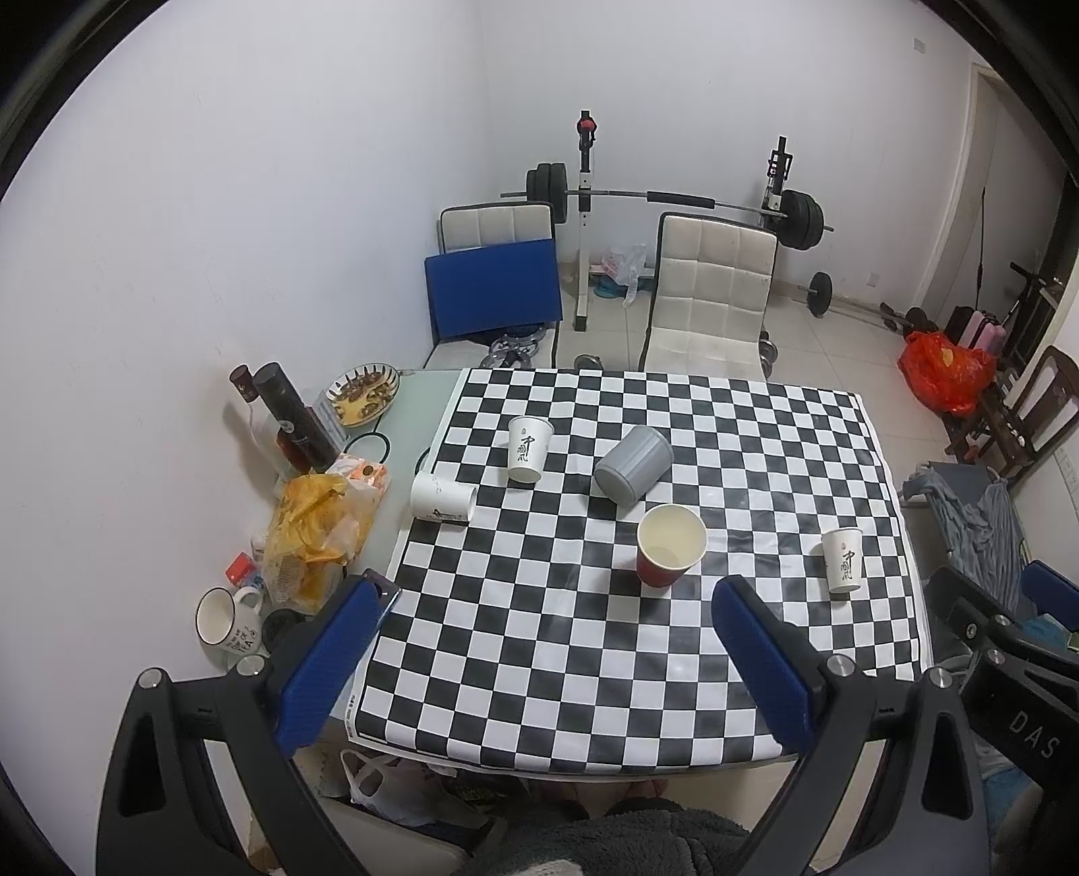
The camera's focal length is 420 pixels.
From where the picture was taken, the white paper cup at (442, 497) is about 59 centimeters away.
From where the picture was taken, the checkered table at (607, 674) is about 47 centimeters away.
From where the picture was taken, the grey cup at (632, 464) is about 58 centimeters away.
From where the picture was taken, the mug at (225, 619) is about 45 centimeters away.
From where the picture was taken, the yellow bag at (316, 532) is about 43 centimeters away.
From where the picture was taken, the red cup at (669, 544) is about 48 centimeters away.
